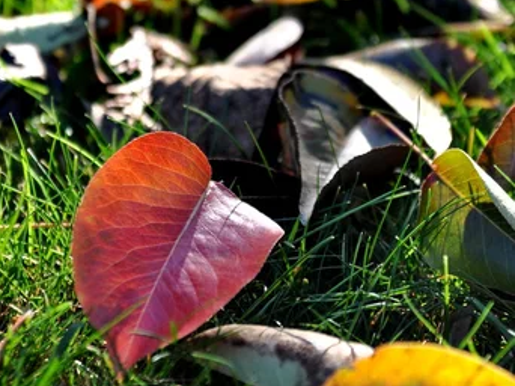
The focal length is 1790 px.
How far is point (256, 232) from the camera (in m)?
0.511
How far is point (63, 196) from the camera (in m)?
0.546
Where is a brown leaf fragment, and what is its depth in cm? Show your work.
Position in the image: (279, 359)
Endpoints: (191, 347), (371, 355)
Size in the image = √((371 - 191)² + (355 - 347)²) = 180 px
Real size ≈ 4.9 cm
Distance from the camera = focal length · real size / size in the image = 1790 · 4.9 / 180 = 48.7 cm
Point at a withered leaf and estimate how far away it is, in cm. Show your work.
Position in the image: (217, 104)
Endpoints: (152, 103), (268, 106)
Size in the image = √((268 - 152)² + (106 - 103)²) = 116 px
Real size ≈ 3.8 cm
Distance from the camera = focal length · real size / size in the image = 1790 · 3.8 / 116 = 58.6 cm
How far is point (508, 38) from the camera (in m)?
0.653
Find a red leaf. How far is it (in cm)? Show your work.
Position in the image: (163, 245)
Endpoints: (121, 368), (196, 148)
Size in the image = √((196 - 121)² + (368 - 148)²) = 232 px
Real size ≈ 6.5 cm
Distance from the camera = focal length · real size / size in the image = 1790 · 6.5 / 232 = 50.2 cm
